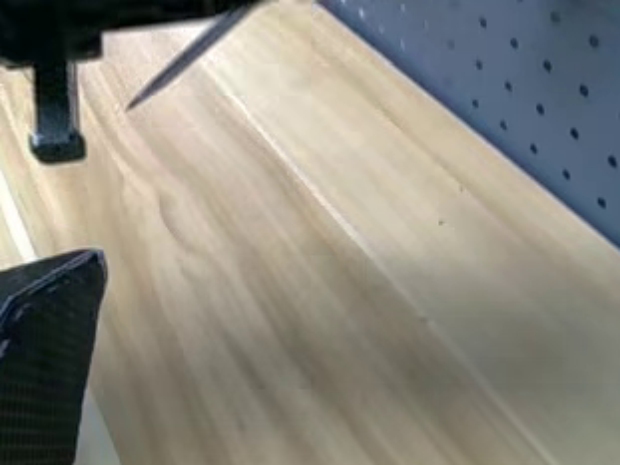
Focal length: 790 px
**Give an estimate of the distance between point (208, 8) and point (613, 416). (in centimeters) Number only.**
21

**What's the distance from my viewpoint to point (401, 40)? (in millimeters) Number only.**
485

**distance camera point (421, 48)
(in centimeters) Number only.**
47

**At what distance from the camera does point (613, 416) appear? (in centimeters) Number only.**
30

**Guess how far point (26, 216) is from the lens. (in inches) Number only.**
15

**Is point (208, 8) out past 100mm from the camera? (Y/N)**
Y.

